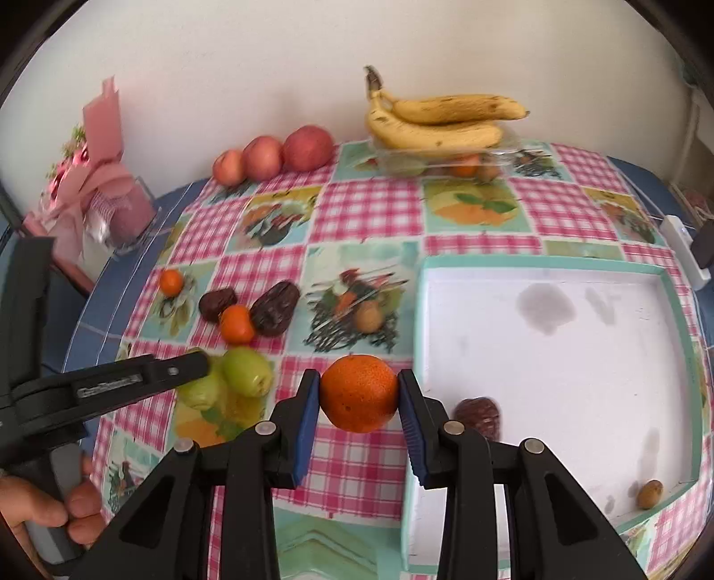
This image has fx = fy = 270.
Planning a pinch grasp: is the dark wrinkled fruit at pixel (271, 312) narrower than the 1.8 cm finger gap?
no

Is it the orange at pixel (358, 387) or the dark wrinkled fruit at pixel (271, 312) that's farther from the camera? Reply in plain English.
The dark wrinkled fruit is further.

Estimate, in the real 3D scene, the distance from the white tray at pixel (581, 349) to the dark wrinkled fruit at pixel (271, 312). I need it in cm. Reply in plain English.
approx 26.8 cm

